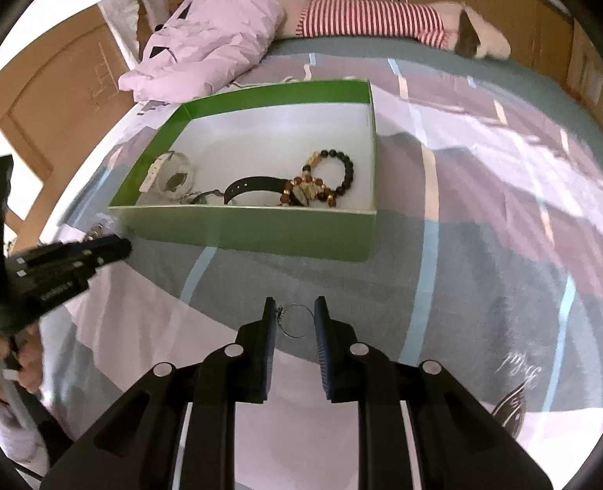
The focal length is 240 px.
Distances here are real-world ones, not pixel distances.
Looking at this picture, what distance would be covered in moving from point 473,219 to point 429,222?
49 millimetres

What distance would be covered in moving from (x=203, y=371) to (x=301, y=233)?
0.418 feet

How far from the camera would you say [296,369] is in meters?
0.169

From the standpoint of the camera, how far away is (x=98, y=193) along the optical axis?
0.353m

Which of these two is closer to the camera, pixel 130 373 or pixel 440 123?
pixel 130 373

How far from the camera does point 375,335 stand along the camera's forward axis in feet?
0.565

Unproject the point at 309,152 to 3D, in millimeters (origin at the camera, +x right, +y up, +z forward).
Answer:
(10, 114, 280)

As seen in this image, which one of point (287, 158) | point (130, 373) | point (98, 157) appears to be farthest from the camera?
point (98, 157)

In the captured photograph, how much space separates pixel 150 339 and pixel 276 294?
0.144 meters

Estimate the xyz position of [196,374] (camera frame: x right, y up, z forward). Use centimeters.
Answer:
(-3.7, -4.6, 7.0)

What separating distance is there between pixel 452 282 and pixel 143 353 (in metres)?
0.306

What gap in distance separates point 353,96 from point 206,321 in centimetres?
30.1

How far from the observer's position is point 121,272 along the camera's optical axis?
238mm

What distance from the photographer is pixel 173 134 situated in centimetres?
28.9

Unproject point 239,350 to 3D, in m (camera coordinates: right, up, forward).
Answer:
(-0.022, -0.037, 0.077)

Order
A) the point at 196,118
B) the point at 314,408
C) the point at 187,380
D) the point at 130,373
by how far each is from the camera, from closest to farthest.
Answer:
the point at 187,380, the point at 314,408, the point at 130,373, the point at 196,118

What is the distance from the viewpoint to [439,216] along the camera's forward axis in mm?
210

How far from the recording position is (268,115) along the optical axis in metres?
0.299

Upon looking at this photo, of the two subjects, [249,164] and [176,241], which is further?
[249,164]

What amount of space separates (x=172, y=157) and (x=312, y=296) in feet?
0.760

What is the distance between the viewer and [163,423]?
4.5 cm

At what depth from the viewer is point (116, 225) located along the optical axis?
0.946 feet

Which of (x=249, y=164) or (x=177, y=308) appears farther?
(x=249, y=164)
